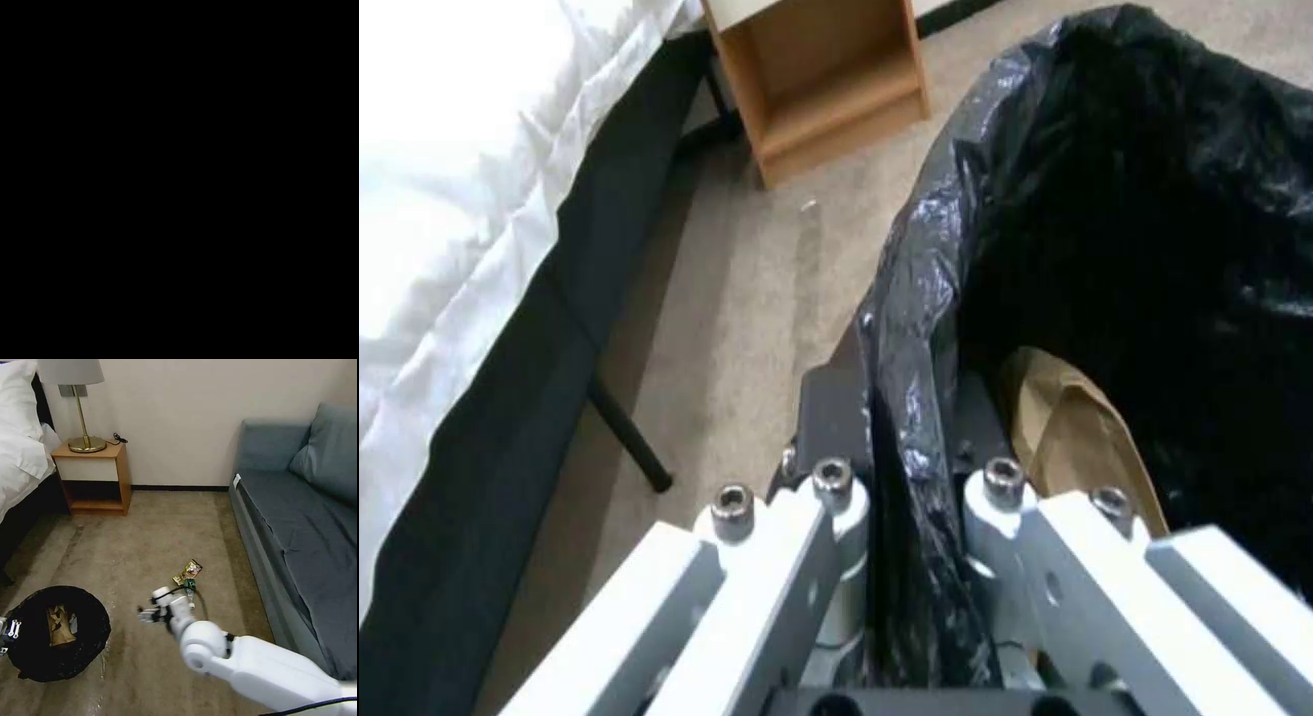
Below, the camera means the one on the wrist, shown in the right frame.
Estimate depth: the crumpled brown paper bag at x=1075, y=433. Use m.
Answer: around 0.200 metres
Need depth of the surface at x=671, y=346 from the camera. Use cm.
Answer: around 96.3 centimetres
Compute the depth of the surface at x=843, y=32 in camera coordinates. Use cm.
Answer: around 131.9 centimetres
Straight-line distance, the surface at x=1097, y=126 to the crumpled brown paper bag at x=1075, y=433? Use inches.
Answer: around 3.5 inches
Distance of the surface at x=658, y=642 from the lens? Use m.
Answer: around 0.071 metres
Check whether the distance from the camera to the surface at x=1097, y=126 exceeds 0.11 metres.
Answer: yes
